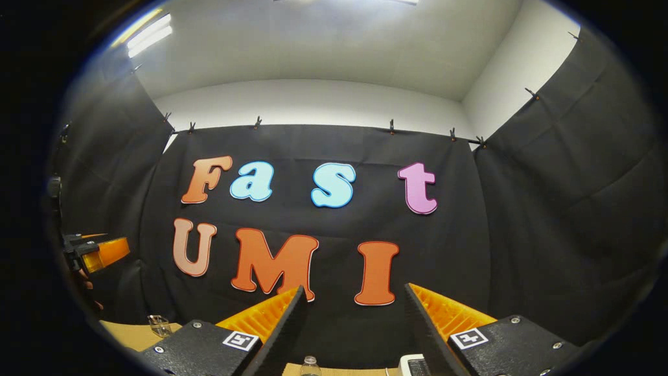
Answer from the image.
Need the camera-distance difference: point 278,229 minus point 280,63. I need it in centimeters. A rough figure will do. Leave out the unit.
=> -125
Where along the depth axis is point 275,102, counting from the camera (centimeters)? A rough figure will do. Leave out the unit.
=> 214
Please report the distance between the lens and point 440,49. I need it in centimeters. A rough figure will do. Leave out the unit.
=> 178
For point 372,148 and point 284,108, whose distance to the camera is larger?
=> point 284,108
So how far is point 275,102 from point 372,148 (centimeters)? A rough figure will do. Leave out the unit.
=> 165
